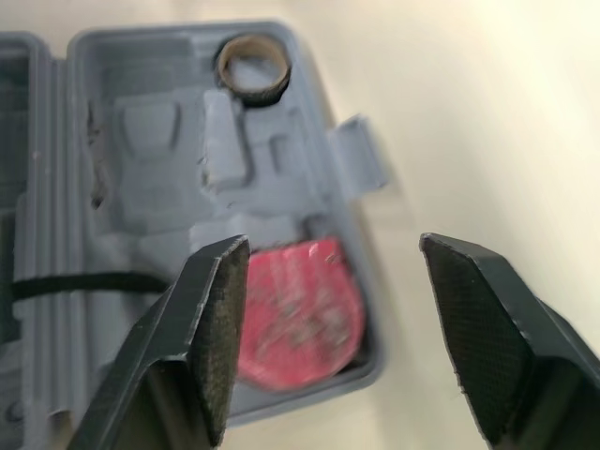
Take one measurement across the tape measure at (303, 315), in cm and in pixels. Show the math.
True size ≈ 6.0 cm
Endpoints: (296, 387), (312, 240)
Apparent size = √((312 - 296)² + (387 - 240)²) = 148 px
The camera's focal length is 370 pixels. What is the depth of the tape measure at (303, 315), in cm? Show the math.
Distance = focal length × true size / apparent size = 370 × 6.0 / 148 = 15.0 cm
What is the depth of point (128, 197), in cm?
16.7
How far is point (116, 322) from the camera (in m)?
0.14
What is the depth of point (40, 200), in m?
0.16
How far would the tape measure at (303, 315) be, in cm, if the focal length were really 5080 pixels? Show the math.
Distance = focal length × true size / apparent size = 5080 × 6.0 / 148 = 205.9 cm
